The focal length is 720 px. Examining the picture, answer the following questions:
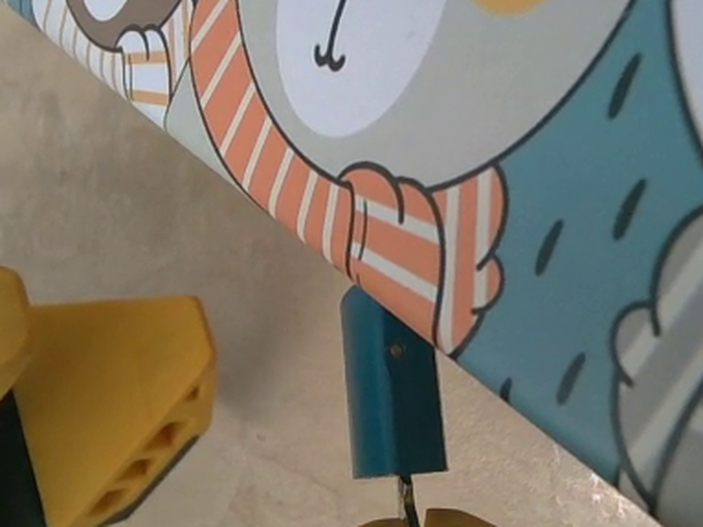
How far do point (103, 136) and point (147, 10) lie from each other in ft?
0.70

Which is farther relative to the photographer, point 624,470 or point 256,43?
point 256,43

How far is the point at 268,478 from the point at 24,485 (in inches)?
2.53

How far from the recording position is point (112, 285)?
287 millimetres

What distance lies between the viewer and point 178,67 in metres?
0.08

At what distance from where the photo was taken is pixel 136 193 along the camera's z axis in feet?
0.87

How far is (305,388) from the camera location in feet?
0.63

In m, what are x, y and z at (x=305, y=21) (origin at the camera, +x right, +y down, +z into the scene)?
(-0.004, -0.020, 0.060)

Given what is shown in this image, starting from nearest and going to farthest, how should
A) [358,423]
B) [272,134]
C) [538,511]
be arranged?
1. [272,134]
2. [358,423]
3. [538,511]

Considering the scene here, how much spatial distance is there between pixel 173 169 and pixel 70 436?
0.10 metres

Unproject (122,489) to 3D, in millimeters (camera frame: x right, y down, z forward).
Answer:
(-54, 53, 174)

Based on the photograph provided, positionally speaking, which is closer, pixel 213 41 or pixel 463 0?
pixel 463 0

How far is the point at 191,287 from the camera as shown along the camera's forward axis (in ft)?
0.78

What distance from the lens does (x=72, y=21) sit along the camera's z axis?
0.10 m

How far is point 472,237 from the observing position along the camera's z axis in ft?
0.15

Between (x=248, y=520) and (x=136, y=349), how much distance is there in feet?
0.27

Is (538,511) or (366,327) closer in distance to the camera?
(366,327)

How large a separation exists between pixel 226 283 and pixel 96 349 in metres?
0.06

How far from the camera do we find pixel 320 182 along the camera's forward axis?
0.06 meters

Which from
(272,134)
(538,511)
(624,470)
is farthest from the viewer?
(538,511)

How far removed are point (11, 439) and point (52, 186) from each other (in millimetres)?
183

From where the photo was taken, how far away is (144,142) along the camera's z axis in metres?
0.26

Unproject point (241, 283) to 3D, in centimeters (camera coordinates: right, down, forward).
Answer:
(-3.2, 0.6, 21.4)
